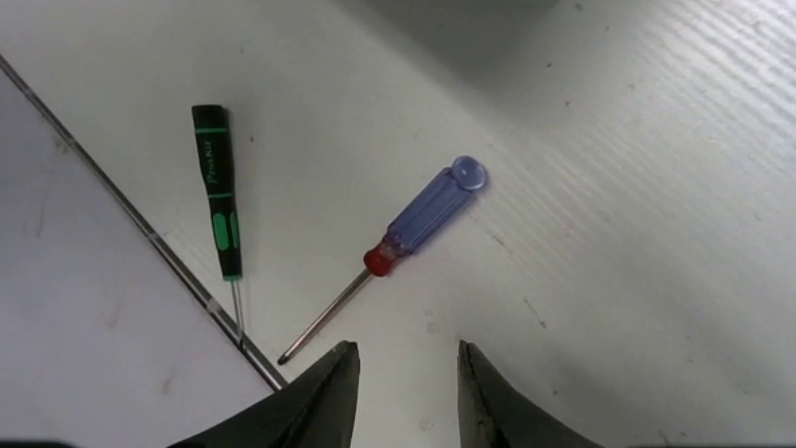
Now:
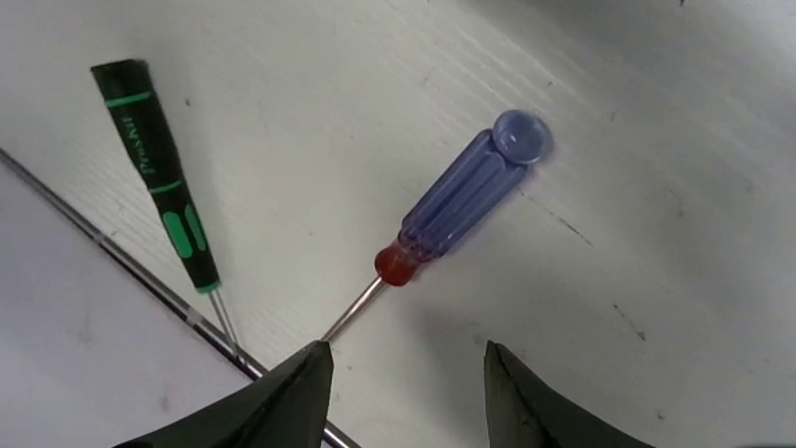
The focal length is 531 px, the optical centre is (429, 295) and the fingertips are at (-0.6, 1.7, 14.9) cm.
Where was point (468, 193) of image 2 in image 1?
[433, 208]
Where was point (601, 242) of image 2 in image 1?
[518, 252]
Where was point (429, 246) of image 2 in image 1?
[404, 245]
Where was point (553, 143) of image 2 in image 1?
[491, 182]
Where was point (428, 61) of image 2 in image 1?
[418, 125]
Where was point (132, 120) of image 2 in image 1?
[210, 144]
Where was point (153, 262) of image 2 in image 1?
[191, 258]
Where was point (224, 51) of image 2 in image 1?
[286, 107]
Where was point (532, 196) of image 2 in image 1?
[476, 218]
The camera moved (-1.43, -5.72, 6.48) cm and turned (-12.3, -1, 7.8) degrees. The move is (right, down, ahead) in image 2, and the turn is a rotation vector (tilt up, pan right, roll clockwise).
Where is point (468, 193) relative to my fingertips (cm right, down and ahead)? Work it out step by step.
In image 1: (433, 208)
Lens distortion: small
Without the rotation = (433, 208) rotated by (12.3, 1, -7.8) degrees = (422, 85)
Parallax in y = 85 - 193 = -108 px
Pixels from centre = 85 - 295 = -210 px
Depth = (focal length × move down - pixels from centre × move ahead) / parallax = (531 × (-5.72) - (-210) × 6.48) / (-108) = (-3037.32 - (-1360.8)) / (-108) = -1676.52 / (-108) = 15.5 cm
Right of the camera = (x - centre x) × depth / focal length = (468 - 429) × 15.5 / 531 = 1.1 cm
Down from the camera = (y - centre y) × depth / focal length = (193 - 295) × 15.5 / 531 = -3.0 cm
From the fingertips = (right, down, depth) - fingertips = (1.1, -3.0, 15.5) - (-0.6, 1.7, 14.9) = (1.7, -4.7, 0.6) cm
Between the fingers? no
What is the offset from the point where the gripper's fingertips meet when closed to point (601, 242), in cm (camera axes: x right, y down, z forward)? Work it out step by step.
In image 1: (518, 252)
Lens distortion: small
Without the rotation = (518, 252) rotated by (12.3, 1, -7.8) degrees = (517, 120)
Parallax in y = 120 - 242 = -122 px
Pixels from centre = 120 - 295 = -175 px
Depth = (focal length × move down - pixels from centre × move ahead) / parallax = (531 × (-5.72) - (-175) × 6.48) / (-122) = (-3037.32 - (-1134)) / (-122) = -1903.32 / (-122) = 15.6 cm
Right of the camera = (x - centre x) × depth / focal length = (601 - 429) × 15.6 / 531 = 5.1 cm
Down from the camera = (y - centre y) × depth / focal length = (242 - 295) × 15.6 / 531 = -1.6 cm
From the fingertips = (right, down, depth) - fingertips = (5.1, -1.6, 15.6) - (-0.6, 1.7, 14.9) = (5.7, -3.3, 0.7) cm
Between the fingers? no
